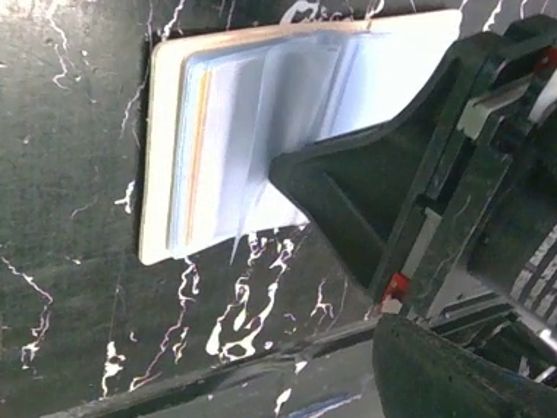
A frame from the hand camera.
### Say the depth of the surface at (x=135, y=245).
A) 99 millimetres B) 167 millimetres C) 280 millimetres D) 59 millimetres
C

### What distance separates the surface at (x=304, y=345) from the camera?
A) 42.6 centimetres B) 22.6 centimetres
A

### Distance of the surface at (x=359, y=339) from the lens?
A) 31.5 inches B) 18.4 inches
B

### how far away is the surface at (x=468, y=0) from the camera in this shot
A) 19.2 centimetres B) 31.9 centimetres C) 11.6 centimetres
B

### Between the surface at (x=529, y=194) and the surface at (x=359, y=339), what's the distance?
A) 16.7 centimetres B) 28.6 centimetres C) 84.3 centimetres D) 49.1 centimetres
B

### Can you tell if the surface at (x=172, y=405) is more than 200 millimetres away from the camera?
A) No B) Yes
B

